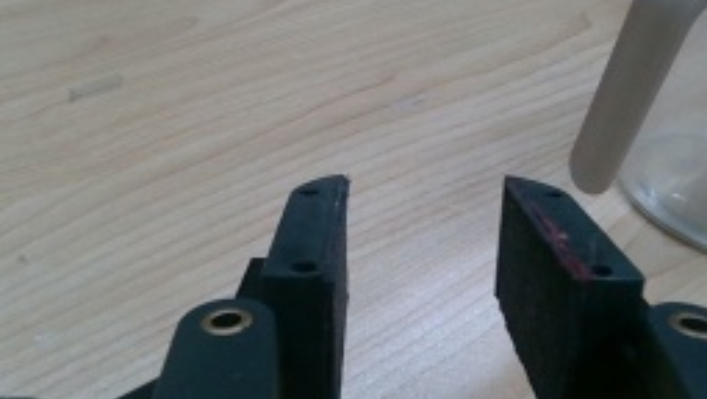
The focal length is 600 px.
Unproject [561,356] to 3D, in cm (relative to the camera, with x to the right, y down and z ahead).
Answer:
(2.7, 2.0, 7.7)

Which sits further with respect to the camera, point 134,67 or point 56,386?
point 134,67

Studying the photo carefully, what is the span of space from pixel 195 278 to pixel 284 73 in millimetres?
117

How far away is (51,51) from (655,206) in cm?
25.2

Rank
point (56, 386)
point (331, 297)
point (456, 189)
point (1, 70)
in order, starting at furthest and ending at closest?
point (1, 70) > point (456, 189) > point (56, 386) > point (331, 297)

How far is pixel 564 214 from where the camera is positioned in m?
0.09

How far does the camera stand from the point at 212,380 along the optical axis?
0.203 ft

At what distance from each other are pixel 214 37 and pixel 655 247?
0.678 feet

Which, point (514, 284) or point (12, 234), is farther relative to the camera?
point (12, 234)

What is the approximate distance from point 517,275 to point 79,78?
0.22 m

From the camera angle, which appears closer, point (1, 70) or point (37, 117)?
point (37, 117)

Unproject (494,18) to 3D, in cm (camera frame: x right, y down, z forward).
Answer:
(7.4, -9.6, 31.4)

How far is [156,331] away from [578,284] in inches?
4.80

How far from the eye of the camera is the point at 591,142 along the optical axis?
172 millimetres

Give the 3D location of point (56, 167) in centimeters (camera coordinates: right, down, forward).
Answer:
(-10.1, -1.1, 20.7)

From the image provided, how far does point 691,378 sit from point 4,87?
10.21 inches

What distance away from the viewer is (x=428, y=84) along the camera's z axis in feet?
0.86

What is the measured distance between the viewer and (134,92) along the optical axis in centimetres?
24.4

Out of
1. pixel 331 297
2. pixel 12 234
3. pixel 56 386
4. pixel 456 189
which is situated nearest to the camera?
pixel 331 297

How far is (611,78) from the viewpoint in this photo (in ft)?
0.53

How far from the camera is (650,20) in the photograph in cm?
14.8

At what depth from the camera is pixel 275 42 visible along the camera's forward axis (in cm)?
28.2

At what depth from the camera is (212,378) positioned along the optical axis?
6.2 cm
